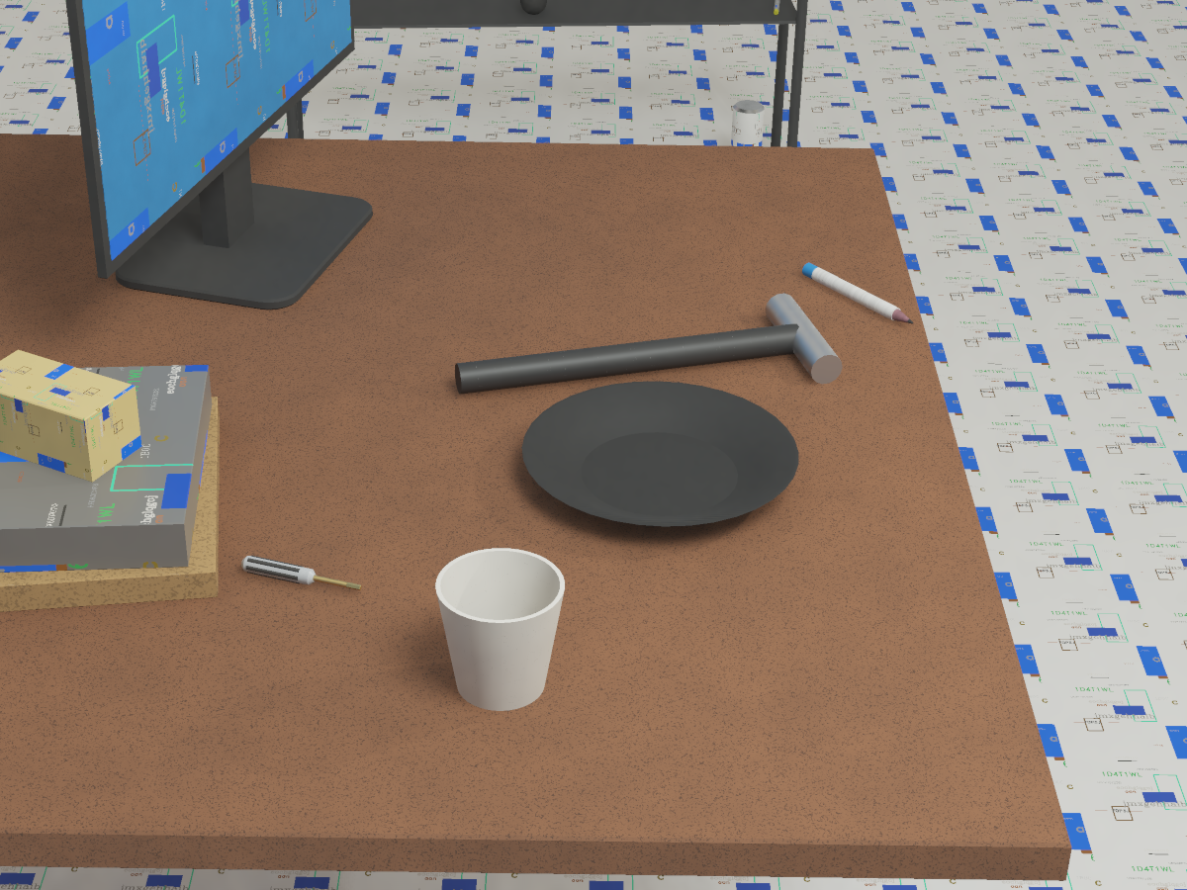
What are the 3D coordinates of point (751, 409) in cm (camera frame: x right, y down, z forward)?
(12.1, -2.7, 161.5)

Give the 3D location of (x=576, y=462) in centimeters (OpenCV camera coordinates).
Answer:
(-1.3, 1.3, 157.7)

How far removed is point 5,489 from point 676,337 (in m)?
0.556

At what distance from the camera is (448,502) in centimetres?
153.7

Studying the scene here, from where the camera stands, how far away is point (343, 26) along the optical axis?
2.015 m

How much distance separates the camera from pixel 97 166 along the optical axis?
1.583 metres

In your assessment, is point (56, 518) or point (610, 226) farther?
point (610, 226)

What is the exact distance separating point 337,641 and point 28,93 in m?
2.796

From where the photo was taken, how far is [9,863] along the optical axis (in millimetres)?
1243

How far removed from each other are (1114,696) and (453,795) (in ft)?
4.459

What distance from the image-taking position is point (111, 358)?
1711mm

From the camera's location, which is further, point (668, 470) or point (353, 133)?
point (353, 133)

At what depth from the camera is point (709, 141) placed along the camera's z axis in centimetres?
378.9

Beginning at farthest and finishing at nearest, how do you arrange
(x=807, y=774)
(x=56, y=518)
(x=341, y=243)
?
(x=341, y=243) > (x=56, y=518) > (x=807, y=774)

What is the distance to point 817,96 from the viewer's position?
13.068 ft

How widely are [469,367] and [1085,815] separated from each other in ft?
3.213

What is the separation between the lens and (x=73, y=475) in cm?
144.9
